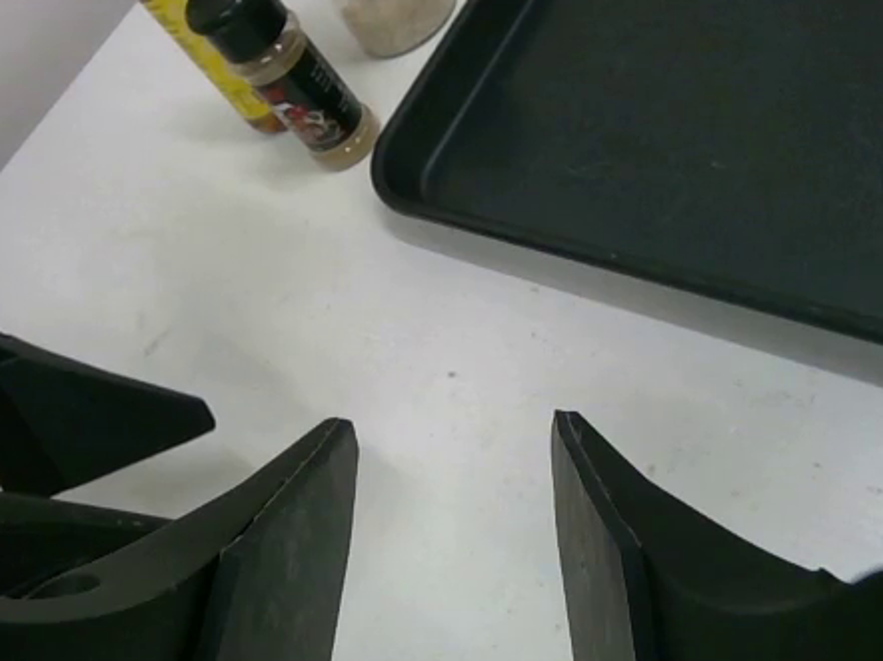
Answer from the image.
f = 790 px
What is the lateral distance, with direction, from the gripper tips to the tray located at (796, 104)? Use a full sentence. The lateral offset of the tray located at (796, 104) from the gripper fingertips is 13.2cm right.
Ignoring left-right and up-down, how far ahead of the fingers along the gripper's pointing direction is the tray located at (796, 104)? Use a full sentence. Only counting the approach direction, the tray located at (796, 104) is forward of the fingertip plane by 18.7cm.
